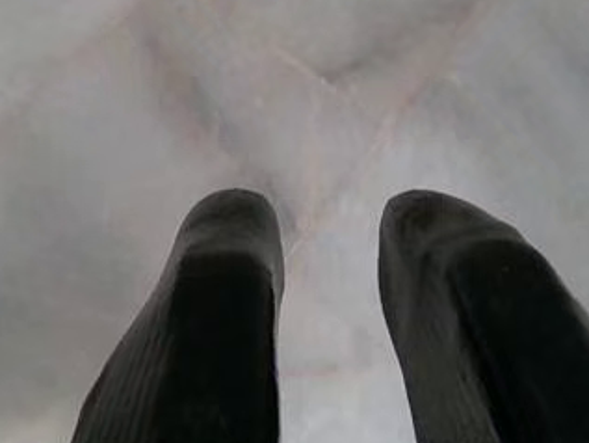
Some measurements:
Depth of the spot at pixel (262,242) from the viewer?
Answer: The depth is 8.0 cm.
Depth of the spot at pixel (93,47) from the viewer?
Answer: The depth is 67.2 cm.
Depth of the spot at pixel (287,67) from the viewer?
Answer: The depth is 67.9 cm.
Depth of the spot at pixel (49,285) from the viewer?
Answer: The depth is 64.8 cm.
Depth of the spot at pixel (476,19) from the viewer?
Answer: The depth is 69.5 cm.
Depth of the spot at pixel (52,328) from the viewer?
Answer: The depth is 64.5 cm.
